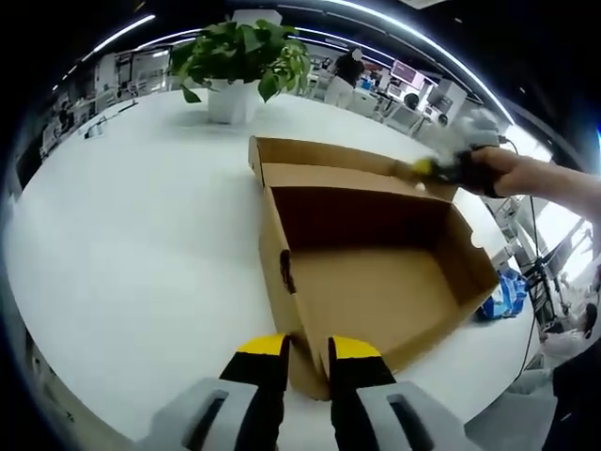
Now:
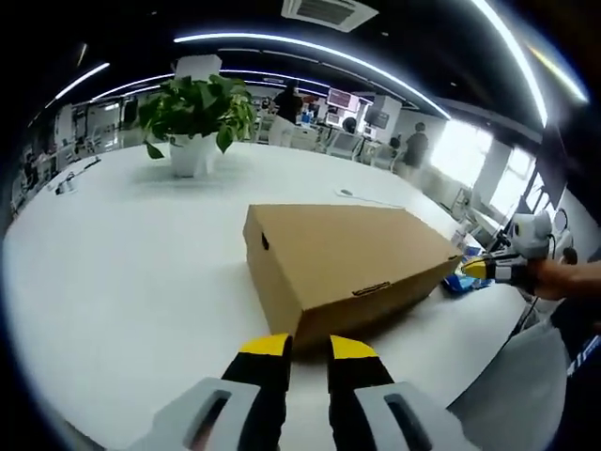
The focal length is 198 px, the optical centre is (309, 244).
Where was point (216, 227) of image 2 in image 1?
[241, 183]
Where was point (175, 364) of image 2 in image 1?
[158, 337]
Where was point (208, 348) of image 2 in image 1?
[195, 327]
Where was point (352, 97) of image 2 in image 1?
[417, 74]
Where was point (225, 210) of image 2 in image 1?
hidden
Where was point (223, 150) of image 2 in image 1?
[265, 99]
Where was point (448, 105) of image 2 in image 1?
[513, 109]
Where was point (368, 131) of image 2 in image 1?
[429, 111]
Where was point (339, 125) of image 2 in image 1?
[400, 99]
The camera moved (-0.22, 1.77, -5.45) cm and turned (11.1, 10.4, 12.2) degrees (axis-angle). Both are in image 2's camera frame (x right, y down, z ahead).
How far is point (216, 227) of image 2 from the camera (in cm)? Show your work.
Same point in image 1: (241, 183)
Lens distortion: too large to triangulate
Depth ≈ 32.2 cm
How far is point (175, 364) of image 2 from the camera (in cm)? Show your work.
Same point in image 1: (158, 337)
Lens distortion: too large to triangulate
Depth ≈ 13.7 cm
